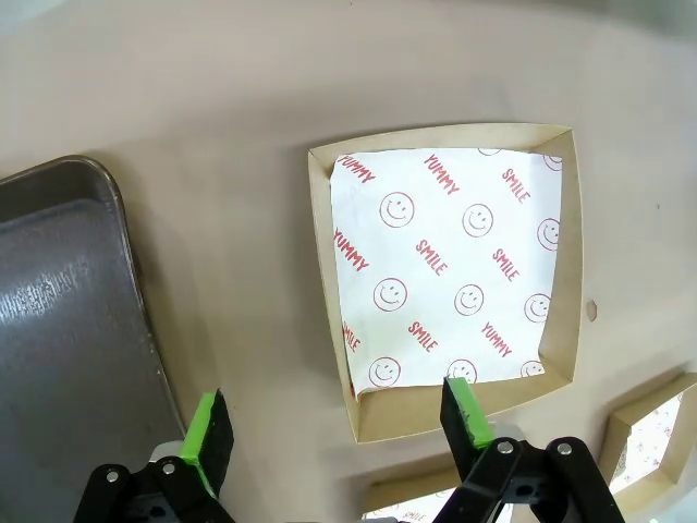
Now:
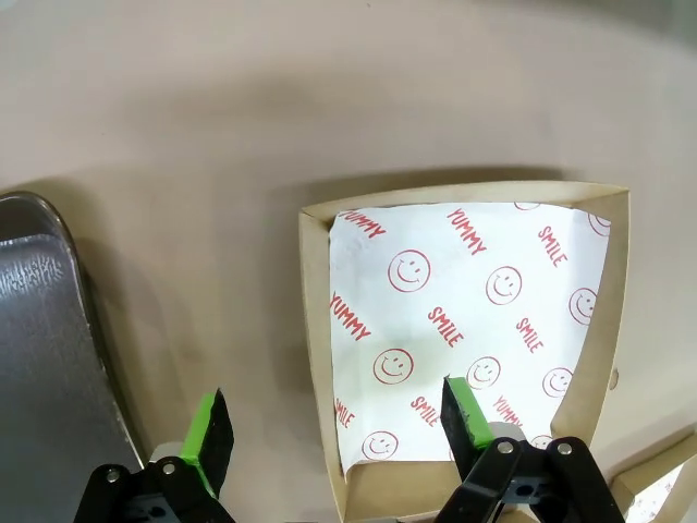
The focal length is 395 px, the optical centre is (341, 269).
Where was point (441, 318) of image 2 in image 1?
[427, 250]
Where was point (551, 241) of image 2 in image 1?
[514, 181]
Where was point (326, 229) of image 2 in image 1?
[327, 176]
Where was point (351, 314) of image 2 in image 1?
[351, 248]
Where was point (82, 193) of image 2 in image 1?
[123, 161]
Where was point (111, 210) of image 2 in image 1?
[149, 174]
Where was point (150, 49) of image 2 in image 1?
[179, 45]
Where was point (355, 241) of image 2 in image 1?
[351, 186]
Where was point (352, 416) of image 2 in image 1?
[358, 342]
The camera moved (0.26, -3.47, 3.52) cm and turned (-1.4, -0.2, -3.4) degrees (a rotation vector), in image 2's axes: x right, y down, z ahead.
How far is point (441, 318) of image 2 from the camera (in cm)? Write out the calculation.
Same point in image 1: (427, 250)
Lens distortion: small
Without the rotation = (427, 250) rotated by (1.4, 0.2, 3.4) degrees = (430, 245)
Disparity in y = 245 - 318 = -73 px
Pixels from centre = 245 - 269 = -24 px
Depth = (focal length × move down - pixels from centre × move ahead) / disparity = (395 × (-3.47) - (-24) × 3.52) / (-73) = (-1370.65 - (-84.48)) / (-73) = -1286.17 / (-73) = 17.6 cm
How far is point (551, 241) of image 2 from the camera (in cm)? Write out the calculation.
Same point in image 1: (514, 181)
Lens distortion: too large to triangulate
Depth ≈ 16.2 cm
